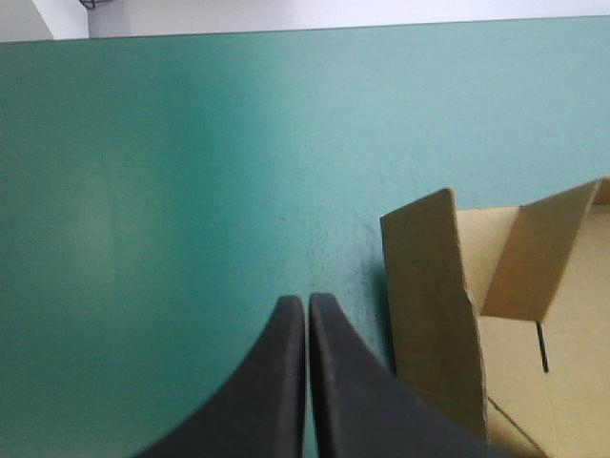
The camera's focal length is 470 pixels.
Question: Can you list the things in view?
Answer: An open tan box, a flat teal-green surface, a pale area beyond its edge, and the dark tips of a gripper.

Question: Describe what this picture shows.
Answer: A dark two-fingered gripper reaches in over a plain teal-green surface, with an open cardboard box at the lower right.

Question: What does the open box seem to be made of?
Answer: It seems to be made of brown cardboard.

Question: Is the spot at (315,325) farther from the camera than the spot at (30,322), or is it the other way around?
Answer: The spot at (30,322)

